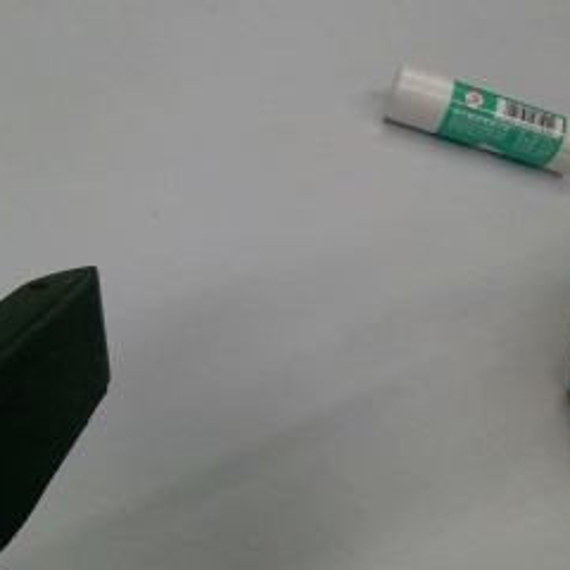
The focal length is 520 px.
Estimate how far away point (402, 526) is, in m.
0.159
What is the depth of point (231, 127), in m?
0.231
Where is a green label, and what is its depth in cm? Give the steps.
Position in the image: (490, 122)
Edges: (450, 109), (558, 145)
Span in pixels = sqrt((558 - 450)^2 + (145 - 109)^2) = 114 px
Real span ≈ 5.3 cm
Depth = focal length * real span / span in pixels = 520 * 5.3 / 114 = 24.2 cm
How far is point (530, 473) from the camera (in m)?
0.176
